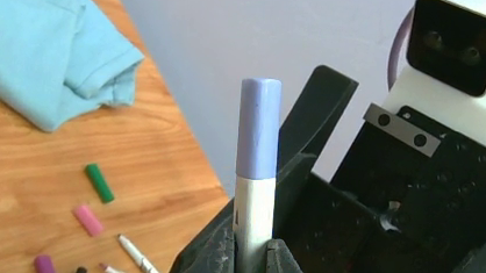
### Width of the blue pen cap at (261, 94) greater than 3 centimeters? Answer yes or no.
No

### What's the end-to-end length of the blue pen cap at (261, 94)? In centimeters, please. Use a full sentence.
Tip to tip, the blue pen cap at (261, 94) measures about 3.0 centimeters.

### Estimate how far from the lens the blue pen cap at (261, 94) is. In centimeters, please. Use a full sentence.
The estimated depth of the blue pen cap at (261, 94) from the camera is 13.3 centimeters.

